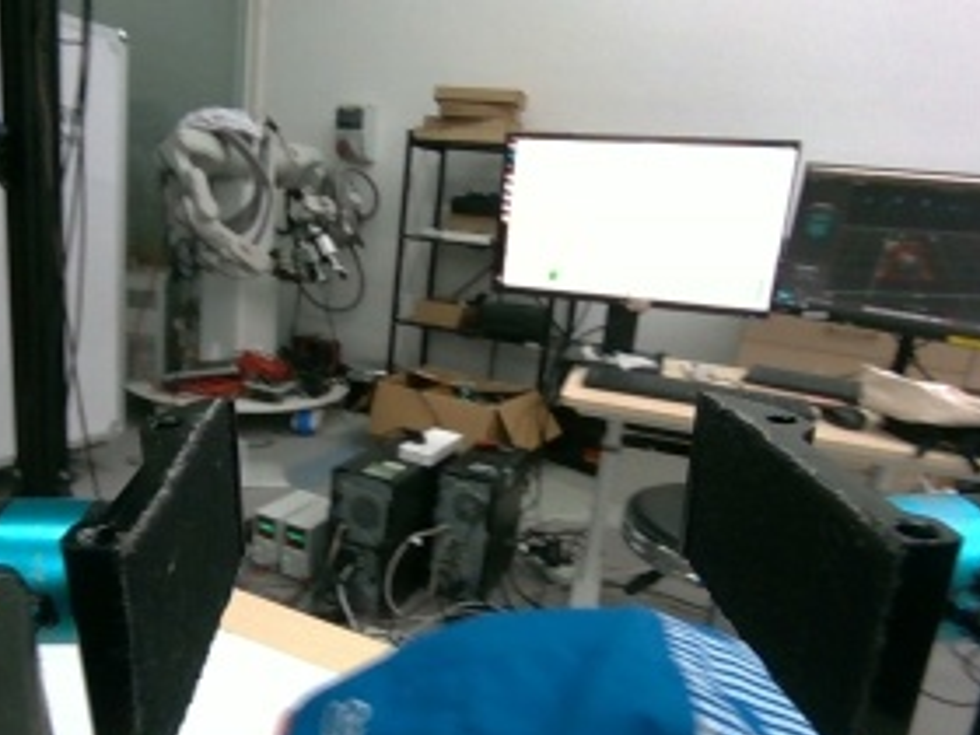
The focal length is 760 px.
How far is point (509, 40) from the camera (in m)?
3.183
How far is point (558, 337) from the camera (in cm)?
321.5
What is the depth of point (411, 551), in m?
1.873
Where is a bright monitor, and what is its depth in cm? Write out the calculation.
Pixel: (645, 218)
Edge pixels: (501, 212), (784, 228)
Span in the image = √((784 - 501)² + (228 - 212)²) = 283 px
Physical span ≈ 61.0 cm
Depth = focal length × physical span / span in the image = 760 × 61.0 / 283 = 163.8 cm
